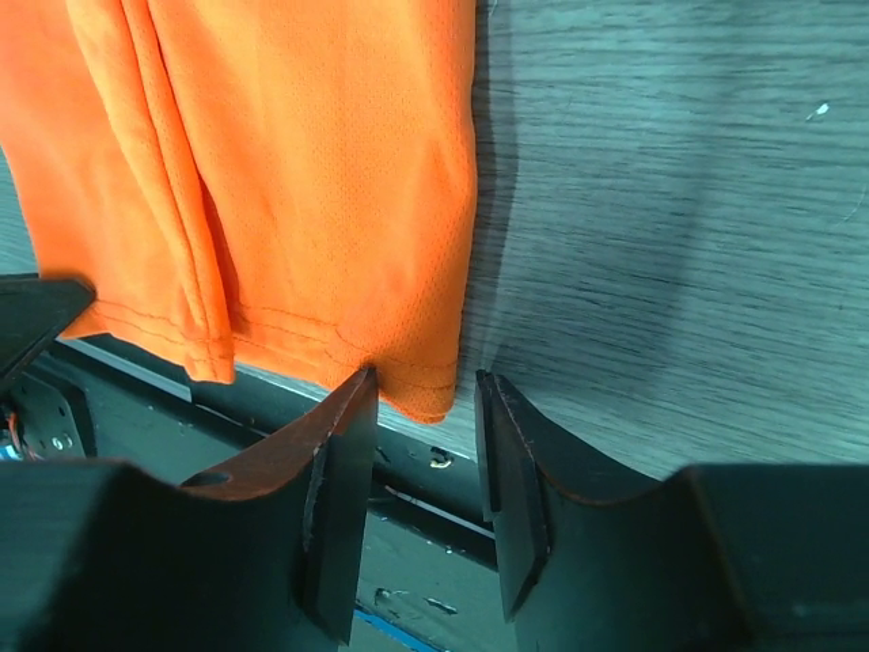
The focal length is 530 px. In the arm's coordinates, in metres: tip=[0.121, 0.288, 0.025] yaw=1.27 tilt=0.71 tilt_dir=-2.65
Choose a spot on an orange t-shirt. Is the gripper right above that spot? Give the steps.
Orange t-shirt: pixel (251, 170)
Where the gripper would land: (426, 389)
Offset right in the picture ≈ -0.061 m
Offset up in the picture ≈ 0.055 m
Picture right, in the arm's axes = (cos(yaw), sin(yaw)) = (cos(1.27), sin(1.27)) = (0.296, 0.955)
Picture up, in the arm's axes = (-sin(yaw), cos(yaw)) = (-0.955, 0.296)
Move = offset right · picture right + offset up · picture up = -0.061 · (0.296, 0.955) + 0.055 · (-0.955, 0.296) = (-0.071, -0.042) m
Target = tip + move = (0.121, 0.288) + (-0.071, -0.042) = (0.050, 0.246) m
Distance to move = √((-0.071)² + (-0.042)²) = 0.082 m
Lined up (within 0.02 m)? 0.082 ≥ 0.02, so no
